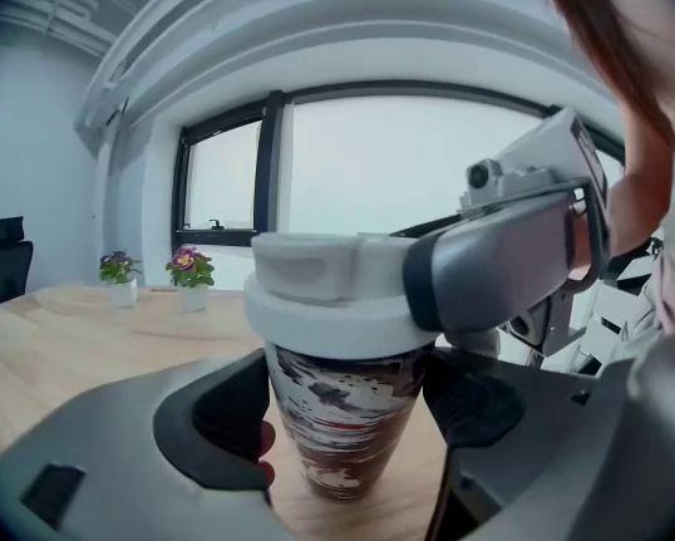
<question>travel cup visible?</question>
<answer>Yes</answer>
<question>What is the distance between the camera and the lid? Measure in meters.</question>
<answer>0.082</answer>
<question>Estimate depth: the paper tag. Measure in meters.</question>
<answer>Paper tag not visible</answer>
